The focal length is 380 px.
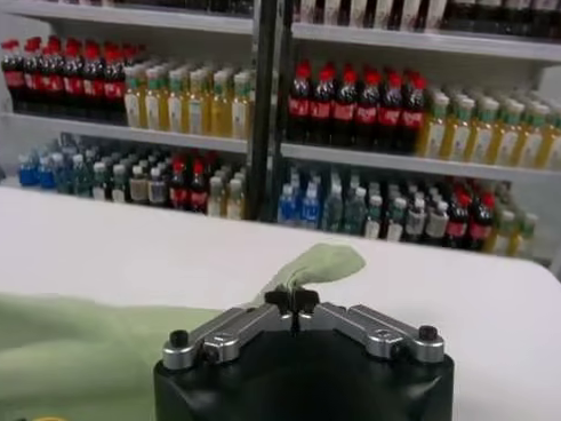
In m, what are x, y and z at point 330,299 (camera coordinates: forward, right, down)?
(0.397, 0.053, 0.093)

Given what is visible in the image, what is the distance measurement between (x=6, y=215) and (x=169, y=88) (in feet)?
2.788

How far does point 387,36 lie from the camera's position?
3.517ft

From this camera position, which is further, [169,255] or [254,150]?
[254,150]

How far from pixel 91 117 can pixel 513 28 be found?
4.419ft

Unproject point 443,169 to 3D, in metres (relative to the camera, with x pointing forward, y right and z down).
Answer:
(1.171, 0.507, -0.125)

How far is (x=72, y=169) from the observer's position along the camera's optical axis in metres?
1.382

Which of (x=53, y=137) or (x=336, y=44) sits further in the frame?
(x=53, y=137)

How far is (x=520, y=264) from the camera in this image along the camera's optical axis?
0.492 metres

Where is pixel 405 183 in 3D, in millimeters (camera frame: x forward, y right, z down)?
(1415, 466, -99)

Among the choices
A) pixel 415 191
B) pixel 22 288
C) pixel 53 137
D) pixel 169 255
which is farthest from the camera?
pixel 53 137

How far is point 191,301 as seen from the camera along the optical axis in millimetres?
378

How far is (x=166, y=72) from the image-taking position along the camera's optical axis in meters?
1.269

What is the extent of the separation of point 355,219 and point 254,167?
386mm

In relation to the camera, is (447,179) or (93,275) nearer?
(93,275)

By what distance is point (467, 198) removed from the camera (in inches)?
48.42

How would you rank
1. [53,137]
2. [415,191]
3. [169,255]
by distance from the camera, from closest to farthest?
[169,255] < [415,191] < [53,137]

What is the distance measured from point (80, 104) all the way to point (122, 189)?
316 mm

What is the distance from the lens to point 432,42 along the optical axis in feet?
3.496

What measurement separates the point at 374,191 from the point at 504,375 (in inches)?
40.24

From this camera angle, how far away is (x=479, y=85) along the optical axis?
1.403m

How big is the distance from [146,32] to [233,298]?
4.576 feet

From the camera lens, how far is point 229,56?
145.2 centimetres
